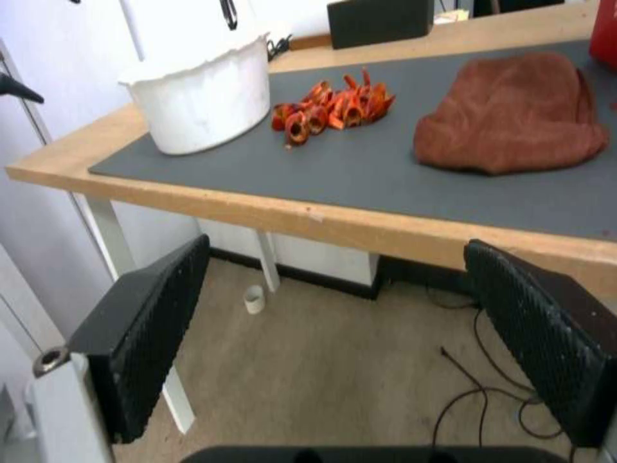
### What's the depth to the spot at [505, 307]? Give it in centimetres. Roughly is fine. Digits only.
10

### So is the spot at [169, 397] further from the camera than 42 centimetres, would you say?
yes

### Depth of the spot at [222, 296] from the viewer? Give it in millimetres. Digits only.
1475

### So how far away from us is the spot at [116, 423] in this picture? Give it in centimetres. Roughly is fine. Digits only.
7

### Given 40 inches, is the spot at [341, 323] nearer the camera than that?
no

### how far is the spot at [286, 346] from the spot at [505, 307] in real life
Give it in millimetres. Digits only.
1155

